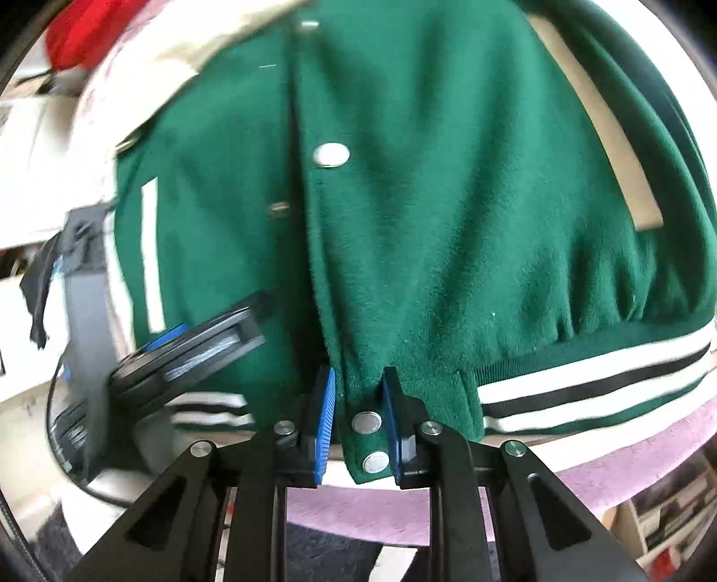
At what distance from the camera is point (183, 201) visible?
140mm

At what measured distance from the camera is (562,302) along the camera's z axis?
0.318 ft

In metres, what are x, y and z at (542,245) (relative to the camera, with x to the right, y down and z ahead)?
(0.083, -0.025, 0.100)

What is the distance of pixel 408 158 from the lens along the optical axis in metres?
0.10

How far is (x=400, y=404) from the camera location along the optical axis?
0.08 meters

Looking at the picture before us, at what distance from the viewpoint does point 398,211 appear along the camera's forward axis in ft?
0.33

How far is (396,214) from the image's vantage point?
0.10 metres

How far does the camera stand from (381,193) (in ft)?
0.33

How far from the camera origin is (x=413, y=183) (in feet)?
0.32

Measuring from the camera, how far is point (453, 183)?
3.79 inches

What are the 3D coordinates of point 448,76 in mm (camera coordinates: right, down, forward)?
(44, -107, 93)

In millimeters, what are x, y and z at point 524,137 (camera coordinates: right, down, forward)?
(73, -71, 87)
